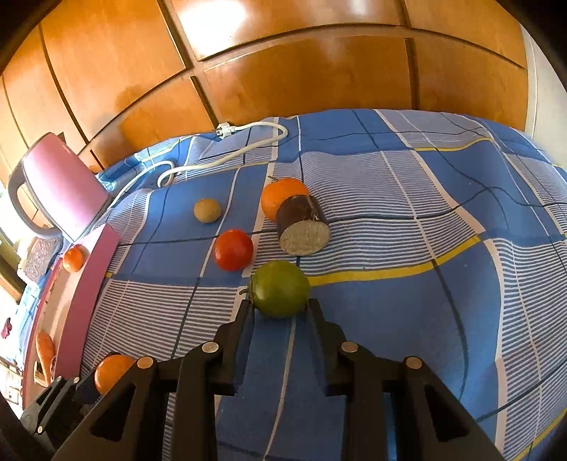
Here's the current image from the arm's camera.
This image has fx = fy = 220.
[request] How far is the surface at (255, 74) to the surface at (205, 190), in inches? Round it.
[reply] 10 in
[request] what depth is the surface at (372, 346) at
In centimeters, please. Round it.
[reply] 10 cm
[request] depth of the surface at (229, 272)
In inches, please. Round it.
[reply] 6 in
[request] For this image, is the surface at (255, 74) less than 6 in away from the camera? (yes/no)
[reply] no
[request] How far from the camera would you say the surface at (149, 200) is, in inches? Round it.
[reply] 10 in
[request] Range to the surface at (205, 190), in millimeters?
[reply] 239 mm
